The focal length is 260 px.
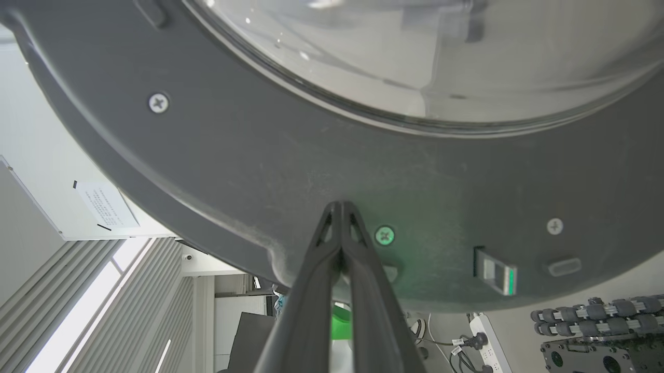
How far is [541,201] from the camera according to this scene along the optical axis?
122 mm

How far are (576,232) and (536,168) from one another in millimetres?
39

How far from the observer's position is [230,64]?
113 millimetres

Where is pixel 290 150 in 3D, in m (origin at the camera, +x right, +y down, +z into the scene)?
(-0.018, -0.016, 0.115)

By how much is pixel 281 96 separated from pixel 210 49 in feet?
0.126

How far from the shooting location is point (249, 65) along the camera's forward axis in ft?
0.377

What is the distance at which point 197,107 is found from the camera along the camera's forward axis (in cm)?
11.3

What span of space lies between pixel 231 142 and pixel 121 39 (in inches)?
2.64

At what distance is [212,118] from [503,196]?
0.462ft

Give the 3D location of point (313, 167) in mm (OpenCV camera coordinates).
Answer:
(-8, -8, 116)

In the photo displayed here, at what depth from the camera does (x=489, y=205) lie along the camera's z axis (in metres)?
0.122

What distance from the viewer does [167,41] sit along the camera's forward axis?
0.111 metres

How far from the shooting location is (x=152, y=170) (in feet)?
0.373

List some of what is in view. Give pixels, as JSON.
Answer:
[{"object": "screw", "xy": [384, 235]}]

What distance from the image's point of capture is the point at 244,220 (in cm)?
11.6
